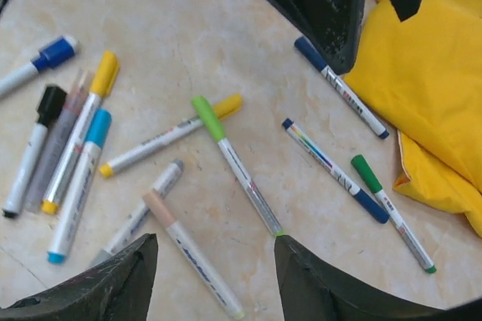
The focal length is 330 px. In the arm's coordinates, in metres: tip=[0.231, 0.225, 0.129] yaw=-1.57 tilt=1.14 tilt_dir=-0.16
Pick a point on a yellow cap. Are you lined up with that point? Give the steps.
Yellow cap: pixel (108, 68)
Where the gripper would land, going straight down: (167, 258)
Error right in the picture: about -0.056 m
Error up in the picture: about 0.152 m
Picture right, in the arm's axes = (cos(yaw), sin(yaw)) = (cos(-1.57), sin(-1.57)) = (0.001, -1.000)
Picture up, in the arm's axes = (-sin(yaw), cos(yaw)) = (1.000, 0.001)
Move = error right * picture right + error up * picture up = -0.056 * (0.001, -1.000) + 0.152 * (1.000, 0.001) = (0.152, 0.056) m
New position = tip + move = (0.231, 0.225) + (0.152, 0.056) = (0.383, 0.281) m
Length of the move = sqrt(0.152^2 + 0.056^2) = 0.162 m
Lined up (within 0.02 m)? 0.162 >= 0.02, so no
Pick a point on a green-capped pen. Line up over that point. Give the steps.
Green-capped pen: pixel (201, 104)
Where the gripper would land, going straight down: (167, 258)
Error right in the picture: about 0.019 m
Error up in the picture: about 0.126 m
Picture right, in the arm's axes = (cos(yaw), sin(yaw)) = (cos(-1.57), sin(-1.57)) = (0.001, -1.000)
Picture up, in the arm's axes = (-sin(yaw), cos(yaw)) = (1.000, 0.001)
Move = error right * picture right + error up * picture up = 0.019 * (0.001, -1.000) + 0.126 * (1.000, 0.001) = (0.126, -0.019) m
New position = tip + move = (0.231, 0.225) + (0.126, -0.019) = (0.357, 0.206) m
Length of the move = sqrt(0.126^2 + (-0.019)^2) = 0.127 m
Lined up to begin with (within 0.02 m)? 0.127 >= 0.02, so no
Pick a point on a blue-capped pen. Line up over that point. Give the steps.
Blue-capped pen: pixel (336, 83)
Where the gripper would land, going straight down: (167, 258)
Error right in the picture: about 0.169 m
Error up in the picture: about 0.186 m
Picture right, in the arm's axes = (cos(yaw), sin(yaw)) = (cos(-1.57), sin(-1.57)) = (0.001, -1.000)
Picture up, in the arm's axes = (-sin(yaw), cos(yaw)) = (1.000, 0.001)
Move = error right * picture right + error up * picture up = 0.169 * (0.001, -1.000) + 0.186 * (1.000, 0.001) = (0.186, -0.169) m
New position = tip + move = (0.231, 0.225) + (0.186, -0.169) = (0.417, 0.056) m
Length of the move = sqrt(0.186^2 + (-0.169)^2) = 0.251 m
Lined up to begin with (within 0.02 m)? 0.251 >= 0.02, so no
